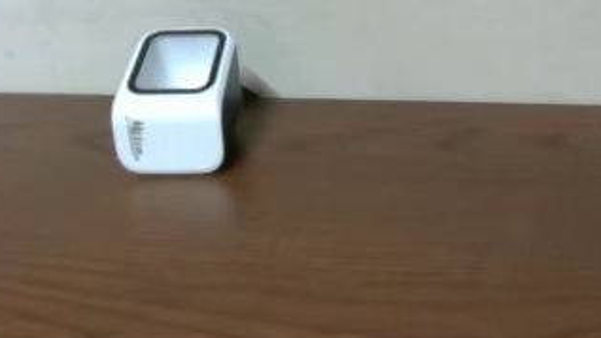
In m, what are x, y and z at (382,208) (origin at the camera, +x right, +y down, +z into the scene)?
(0.060, 0.029, 0.441)

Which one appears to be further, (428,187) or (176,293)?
(428,187)

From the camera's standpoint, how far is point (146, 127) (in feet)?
1.596

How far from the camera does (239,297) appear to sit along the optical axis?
37.2cm

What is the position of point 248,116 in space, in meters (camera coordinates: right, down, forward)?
(-0.048, -0.051, 0.603)

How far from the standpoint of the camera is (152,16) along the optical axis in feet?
2.048

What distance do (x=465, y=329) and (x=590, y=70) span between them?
1.115 feet

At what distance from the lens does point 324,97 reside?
2.051 ft

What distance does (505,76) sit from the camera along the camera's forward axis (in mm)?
573

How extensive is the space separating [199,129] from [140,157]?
56 millimetres

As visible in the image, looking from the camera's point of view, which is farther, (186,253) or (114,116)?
(114,116)

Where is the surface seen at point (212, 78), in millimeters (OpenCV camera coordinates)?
(-68, -72, 500)

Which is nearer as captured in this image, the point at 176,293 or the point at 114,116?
the point at 176,293

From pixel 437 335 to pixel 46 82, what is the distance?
1.744 ft

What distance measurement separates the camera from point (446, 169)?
19.00 inches

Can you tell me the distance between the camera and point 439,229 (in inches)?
16.30

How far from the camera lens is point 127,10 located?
0.627m

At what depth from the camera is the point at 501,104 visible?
583mm

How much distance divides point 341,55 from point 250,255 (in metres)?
0.266

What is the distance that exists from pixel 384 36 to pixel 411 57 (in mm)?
32

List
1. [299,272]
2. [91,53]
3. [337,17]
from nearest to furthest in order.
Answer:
[299,272] < [337,17] < [91,53]

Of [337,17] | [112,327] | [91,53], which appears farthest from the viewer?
[91,53]
